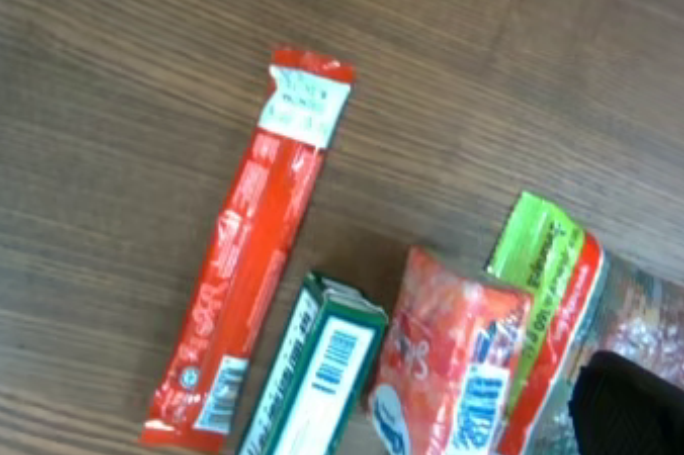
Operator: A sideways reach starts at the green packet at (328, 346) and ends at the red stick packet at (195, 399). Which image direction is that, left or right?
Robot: left
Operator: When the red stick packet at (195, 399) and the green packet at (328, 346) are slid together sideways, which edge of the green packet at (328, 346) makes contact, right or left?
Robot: left
